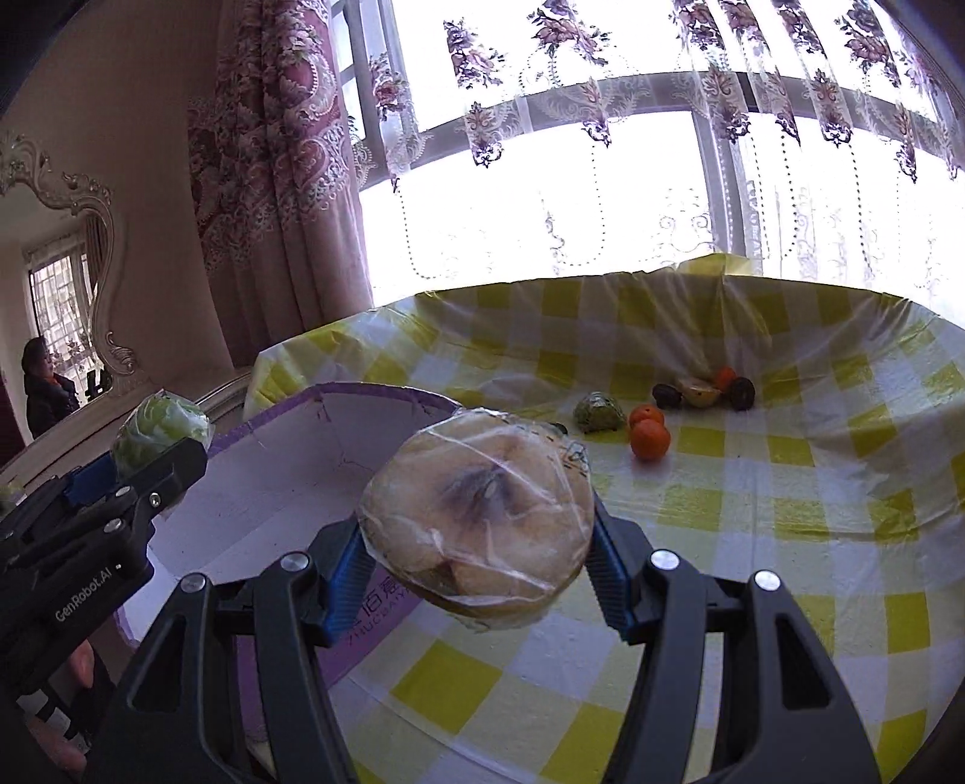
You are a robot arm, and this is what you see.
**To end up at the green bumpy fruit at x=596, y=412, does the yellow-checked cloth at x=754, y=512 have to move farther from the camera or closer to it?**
farther

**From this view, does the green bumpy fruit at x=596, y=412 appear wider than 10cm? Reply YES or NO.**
NO

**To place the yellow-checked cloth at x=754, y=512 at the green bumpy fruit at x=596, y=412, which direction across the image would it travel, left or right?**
left

